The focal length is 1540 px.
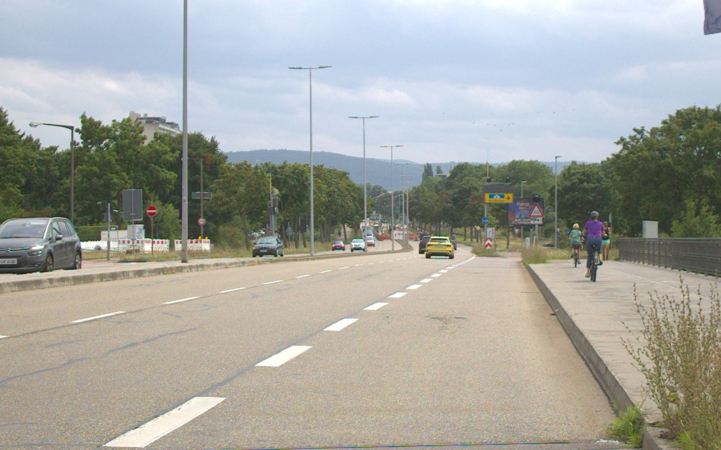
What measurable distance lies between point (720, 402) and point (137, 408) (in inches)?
220

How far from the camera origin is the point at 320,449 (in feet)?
33.4

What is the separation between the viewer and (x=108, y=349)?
17.5 metres

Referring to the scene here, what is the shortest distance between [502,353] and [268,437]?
805 centimetres

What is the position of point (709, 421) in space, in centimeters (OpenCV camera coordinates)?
(200, 112, 884)

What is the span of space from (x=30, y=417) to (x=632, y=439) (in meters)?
4.37

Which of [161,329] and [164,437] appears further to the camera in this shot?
[161,329]

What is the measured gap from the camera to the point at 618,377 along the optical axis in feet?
46.8

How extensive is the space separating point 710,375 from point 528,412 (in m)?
3.17

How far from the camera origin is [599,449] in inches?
421

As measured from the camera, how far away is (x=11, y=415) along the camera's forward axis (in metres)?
11.5

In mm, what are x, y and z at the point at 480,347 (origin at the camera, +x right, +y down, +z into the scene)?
(1505, 1531, 19297)

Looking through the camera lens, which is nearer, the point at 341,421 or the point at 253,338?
the point at 341,421

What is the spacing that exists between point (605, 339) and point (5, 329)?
7.89m

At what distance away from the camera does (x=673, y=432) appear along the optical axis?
10220mm

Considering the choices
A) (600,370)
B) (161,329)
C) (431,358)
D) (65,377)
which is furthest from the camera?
(161,329)

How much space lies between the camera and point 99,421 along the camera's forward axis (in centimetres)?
1131

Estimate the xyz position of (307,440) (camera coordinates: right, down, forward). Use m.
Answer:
(-0.36, 1.48, 10.59)

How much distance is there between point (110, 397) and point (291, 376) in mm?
2670

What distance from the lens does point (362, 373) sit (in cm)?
1547

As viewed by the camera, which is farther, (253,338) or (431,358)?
(253,338)

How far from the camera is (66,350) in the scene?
17275 millimetres

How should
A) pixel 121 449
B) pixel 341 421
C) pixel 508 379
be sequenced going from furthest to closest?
1. pixel 508 379
2. pixel 341 421
3. pixel 121 449
